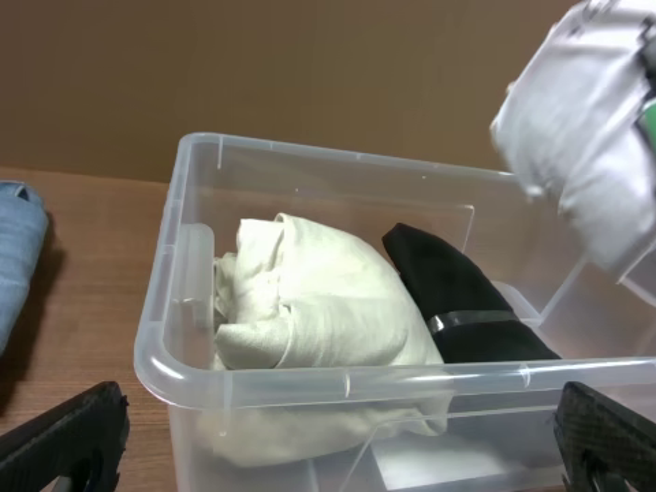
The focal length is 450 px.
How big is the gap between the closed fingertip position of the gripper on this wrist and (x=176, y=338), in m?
0.104

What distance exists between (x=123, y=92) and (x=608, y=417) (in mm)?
564

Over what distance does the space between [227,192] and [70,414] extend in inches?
12.66

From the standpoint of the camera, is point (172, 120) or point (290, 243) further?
point (172, 120)

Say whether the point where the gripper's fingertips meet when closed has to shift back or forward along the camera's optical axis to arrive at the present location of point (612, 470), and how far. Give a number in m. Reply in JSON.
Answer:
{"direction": "back", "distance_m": 0.019}

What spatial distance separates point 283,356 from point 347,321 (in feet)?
0.161

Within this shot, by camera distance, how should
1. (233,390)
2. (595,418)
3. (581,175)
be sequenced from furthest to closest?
(581,175) > (233,390) > (595,418)

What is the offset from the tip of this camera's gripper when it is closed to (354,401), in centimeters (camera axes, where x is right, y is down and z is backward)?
(0.7, 2.2, -6.4)

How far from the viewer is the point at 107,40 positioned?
48.5 centimetres

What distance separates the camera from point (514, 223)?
471 millimetres

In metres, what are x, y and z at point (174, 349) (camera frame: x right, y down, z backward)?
(-0.056, 0.038, -0.164)

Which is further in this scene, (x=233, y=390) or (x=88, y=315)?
(x=88, y=315)

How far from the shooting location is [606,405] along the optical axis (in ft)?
0.253

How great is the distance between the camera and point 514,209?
0.461 m

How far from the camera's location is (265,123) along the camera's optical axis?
0.565m

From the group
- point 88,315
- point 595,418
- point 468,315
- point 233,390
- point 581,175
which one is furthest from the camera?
point 88,315

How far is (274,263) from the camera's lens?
1.108 feet

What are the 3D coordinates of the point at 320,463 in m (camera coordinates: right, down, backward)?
(-0.003, 0.099, -0.200)

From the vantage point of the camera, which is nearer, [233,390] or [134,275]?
[233,390]

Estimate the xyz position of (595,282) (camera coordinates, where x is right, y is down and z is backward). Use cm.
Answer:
(24.9, 3.4, -40.1)

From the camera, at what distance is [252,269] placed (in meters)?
0.330

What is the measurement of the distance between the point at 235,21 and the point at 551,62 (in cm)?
34.0

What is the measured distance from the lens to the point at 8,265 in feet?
1.089

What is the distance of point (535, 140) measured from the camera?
31.9 centimetres

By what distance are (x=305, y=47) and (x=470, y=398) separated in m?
0.458

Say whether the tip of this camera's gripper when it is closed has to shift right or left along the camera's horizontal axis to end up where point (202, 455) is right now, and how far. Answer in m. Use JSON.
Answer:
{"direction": "left", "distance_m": 0.052}
